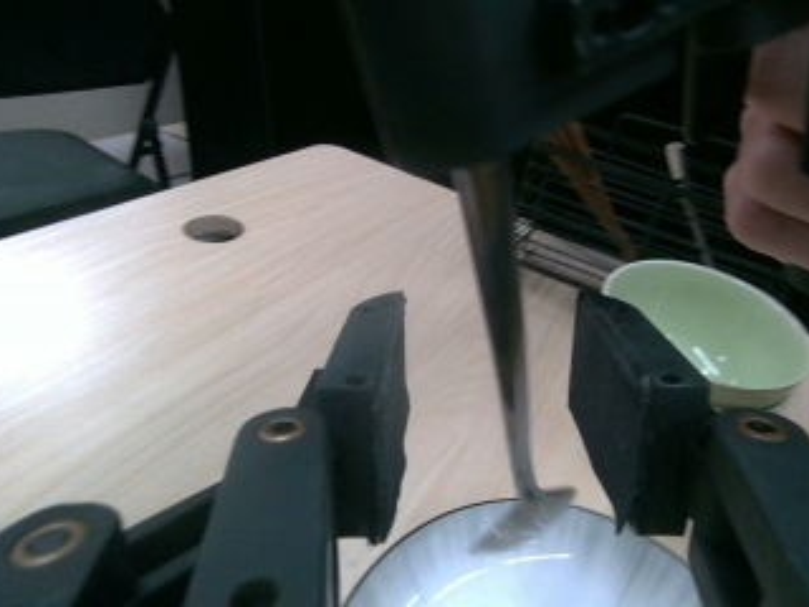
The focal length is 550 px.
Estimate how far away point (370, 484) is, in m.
0.075
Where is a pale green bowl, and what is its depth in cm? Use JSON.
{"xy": [736, 335], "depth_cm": 36.2}
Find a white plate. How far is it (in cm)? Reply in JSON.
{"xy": [585, 565], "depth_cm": 24.5}
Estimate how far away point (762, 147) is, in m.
0.138
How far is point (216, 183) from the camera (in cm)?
54.3
